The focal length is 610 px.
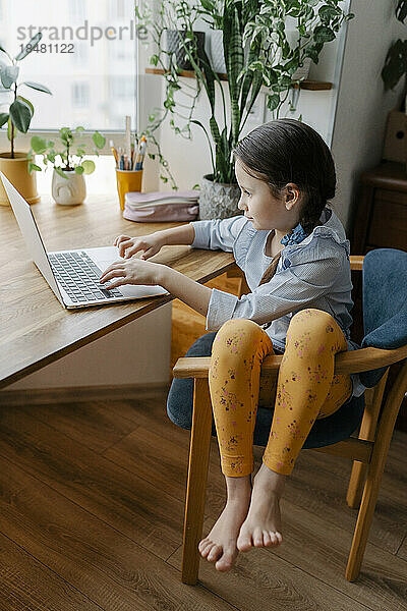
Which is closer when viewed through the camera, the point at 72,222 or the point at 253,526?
the point at 253,526

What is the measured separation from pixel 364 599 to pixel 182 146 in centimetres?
151

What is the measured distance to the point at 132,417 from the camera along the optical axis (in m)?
2.19

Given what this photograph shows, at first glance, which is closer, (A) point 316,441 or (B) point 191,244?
(A) point 316,441

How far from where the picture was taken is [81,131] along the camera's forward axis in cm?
206

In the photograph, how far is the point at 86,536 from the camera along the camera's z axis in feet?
5.55

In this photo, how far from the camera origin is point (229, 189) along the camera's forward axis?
68.2 inches

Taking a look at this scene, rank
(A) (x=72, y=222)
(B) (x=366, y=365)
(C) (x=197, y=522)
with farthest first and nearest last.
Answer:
(A) (x=72, y=222) > (C) (x=197, y=522) > (B) (x=366, y=365)

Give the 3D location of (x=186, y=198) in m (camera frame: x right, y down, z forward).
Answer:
(-0.05, -0.33, 1.85)

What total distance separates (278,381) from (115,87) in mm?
1293

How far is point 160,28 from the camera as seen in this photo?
1.99 metres

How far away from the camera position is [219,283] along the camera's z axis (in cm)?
207

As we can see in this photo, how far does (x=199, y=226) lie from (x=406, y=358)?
0.63 metres

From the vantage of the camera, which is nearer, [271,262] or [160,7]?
[271,262]

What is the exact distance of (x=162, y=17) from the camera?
6.22 ft

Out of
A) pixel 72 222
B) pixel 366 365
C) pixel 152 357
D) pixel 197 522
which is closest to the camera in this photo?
pixel 366 365

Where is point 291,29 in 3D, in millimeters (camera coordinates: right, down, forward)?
(256, -803, 1759)

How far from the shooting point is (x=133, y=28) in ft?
6.50

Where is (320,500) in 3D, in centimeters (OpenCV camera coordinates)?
(36, 60, 185)

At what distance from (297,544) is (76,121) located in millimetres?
1513

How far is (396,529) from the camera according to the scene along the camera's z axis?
1.77m

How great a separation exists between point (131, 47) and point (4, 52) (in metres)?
0.43

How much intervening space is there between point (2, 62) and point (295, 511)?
1589mm
